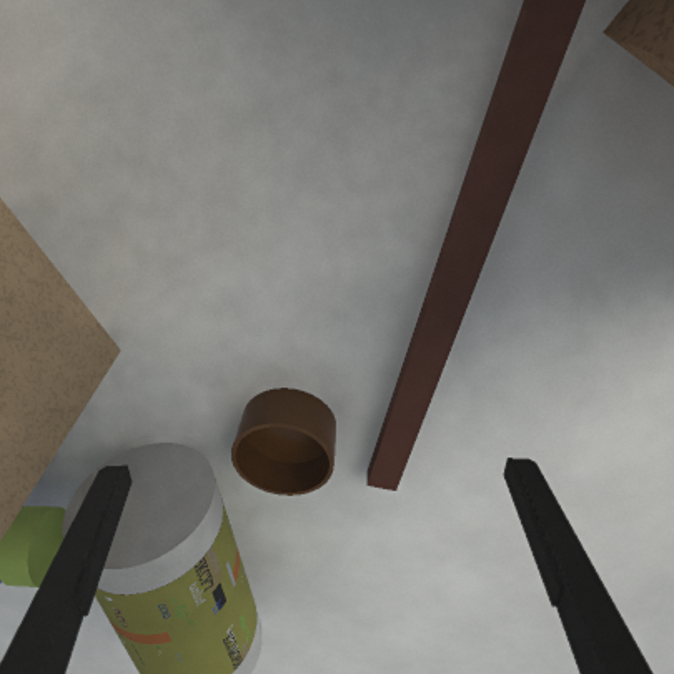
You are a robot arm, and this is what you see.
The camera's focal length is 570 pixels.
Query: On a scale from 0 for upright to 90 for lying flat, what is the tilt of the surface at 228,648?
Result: 35 deg
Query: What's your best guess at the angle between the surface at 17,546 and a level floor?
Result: 54 deg
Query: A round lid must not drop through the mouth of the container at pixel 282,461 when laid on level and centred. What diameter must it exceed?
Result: 4 cm
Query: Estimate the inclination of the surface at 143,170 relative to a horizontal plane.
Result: 0 deg
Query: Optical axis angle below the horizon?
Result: 53 deg
